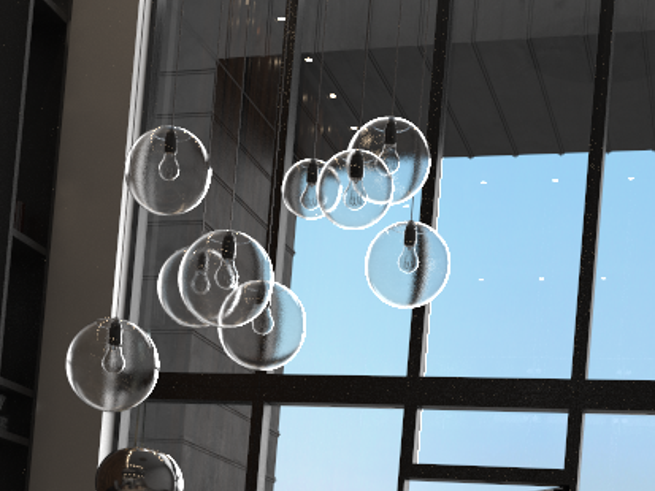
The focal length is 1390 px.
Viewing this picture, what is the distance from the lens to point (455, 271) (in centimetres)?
770

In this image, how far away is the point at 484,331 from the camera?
756 centimetres

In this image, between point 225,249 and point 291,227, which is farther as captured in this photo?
point 291,227

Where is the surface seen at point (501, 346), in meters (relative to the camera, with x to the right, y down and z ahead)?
(0.92, 0.53, 7.51)

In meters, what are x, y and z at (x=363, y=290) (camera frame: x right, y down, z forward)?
(0.20, 0.25, 7.81)

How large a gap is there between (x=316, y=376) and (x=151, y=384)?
13.5ft

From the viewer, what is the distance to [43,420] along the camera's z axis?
782 cm

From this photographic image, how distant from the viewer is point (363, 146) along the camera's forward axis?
375cm

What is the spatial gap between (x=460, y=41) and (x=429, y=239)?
14.1 feet

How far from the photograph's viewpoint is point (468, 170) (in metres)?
7.85

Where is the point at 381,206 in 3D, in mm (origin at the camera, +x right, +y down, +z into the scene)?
(127, -87, 3464)

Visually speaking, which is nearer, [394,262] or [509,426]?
[394,262]

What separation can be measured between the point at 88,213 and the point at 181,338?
88 centimetres

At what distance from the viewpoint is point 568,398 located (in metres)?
7.23

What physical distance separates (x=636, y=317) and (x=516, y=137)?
3.90ft

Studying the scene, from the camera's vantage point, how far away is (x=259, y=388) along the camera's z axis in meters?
7.70

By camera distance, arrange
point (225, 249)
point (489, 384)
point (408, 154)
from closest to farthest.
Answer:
point (225, 249) < point (408, 154) < point (489, 384)

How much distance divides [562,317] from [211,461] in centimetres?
205

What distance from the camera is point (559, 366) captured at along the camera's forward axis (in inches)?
291

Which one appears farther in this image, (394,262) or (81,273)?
(81,273)

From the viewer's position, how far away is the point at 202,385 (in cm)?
780

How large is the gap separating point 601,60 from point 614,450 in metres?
2.01

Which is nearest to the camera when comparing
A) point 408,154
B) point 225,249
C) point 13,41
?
point 225,249
